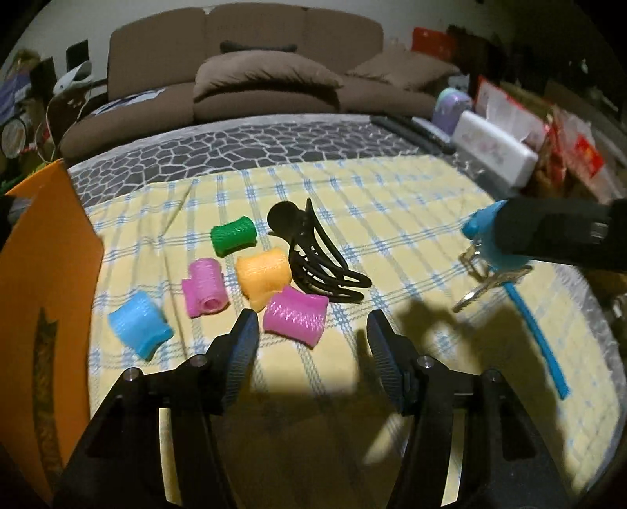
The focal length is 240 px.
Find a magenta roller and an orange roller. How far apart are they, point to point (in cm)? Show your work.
Magenta roller: at (295, 315), depth: about 12.3 cm
Orange roller: at (263, 276), depth: about 13.6 cm
Gap in the image plane: about 2.7 cm
Depth gap = 13.6 - 12.3 = 1.3 cm
Total distance = sqrt(gap in the image plane^2 + depth gap^2) = sqrt(2.7^2 + 1.3^2) = 3.0 cm
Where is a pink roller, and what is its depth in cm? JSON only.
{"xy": [205, 288], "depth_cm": 13.0}
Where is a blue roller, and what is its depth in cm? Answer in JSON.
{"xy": [138, 327], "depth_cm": 10.1}
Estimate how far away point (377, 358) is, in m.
0.10
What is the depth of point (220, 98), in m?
0.66
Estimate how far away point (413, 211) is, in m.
0.23
